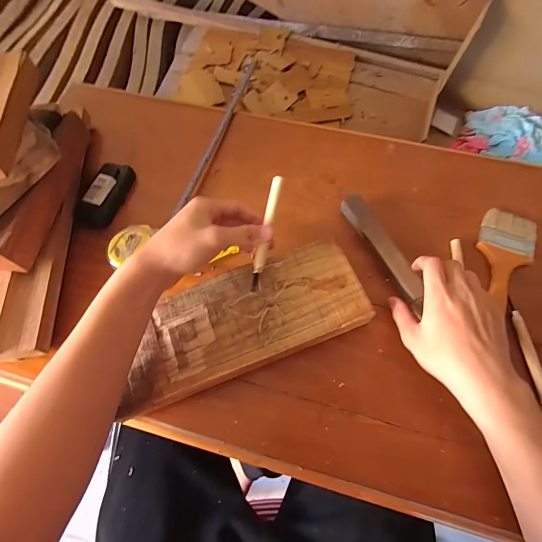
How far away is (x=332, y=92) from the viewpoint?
0.737 metres

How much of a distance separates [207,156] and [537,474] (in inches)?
20.36

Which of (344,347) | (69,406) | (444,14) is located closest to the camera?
(69,406)

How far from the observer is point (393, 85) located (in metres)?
0.769

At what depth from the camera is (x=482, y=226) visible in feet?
1.489

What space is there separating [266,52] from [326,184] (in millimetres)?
467

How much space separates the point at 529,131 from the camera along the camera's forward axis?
2.013 feet

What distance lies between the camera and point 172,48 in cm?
84.4

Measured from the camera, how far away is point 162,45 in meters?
0.844

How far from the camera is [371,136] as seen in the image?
1.724 feet

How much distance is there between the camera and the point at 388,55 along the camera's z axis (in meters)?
0.816

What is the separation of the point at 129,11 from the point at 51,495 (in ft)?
3.526

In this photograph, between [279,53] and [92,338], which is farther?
[279,53]

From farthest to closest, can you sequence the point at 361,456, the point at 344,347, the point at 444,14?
the point at 444,14 → the point at 344,347 → the point at 361,456

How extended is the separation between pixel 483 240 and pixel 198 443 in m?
0.437

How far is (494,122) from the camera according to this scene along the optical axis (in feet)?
2.188

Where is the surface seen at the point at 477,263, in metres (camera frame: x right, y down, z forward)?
(0.274, -0.010, 0.436)

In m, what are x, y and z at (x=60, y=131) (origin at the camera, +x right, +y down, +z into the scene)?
(-0.268, -0.179, 0.420)

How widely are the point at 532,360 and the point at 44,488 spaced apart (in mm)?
490

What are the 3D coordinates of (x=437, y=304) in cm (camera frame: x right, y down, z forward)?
(16.9, 3.4, 33.3)

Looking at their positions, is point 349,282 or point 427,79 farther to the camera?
point 427,79

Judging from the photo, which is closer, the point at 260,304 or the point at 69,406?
the point at 69,406

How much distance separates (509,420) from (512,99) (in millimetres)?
689
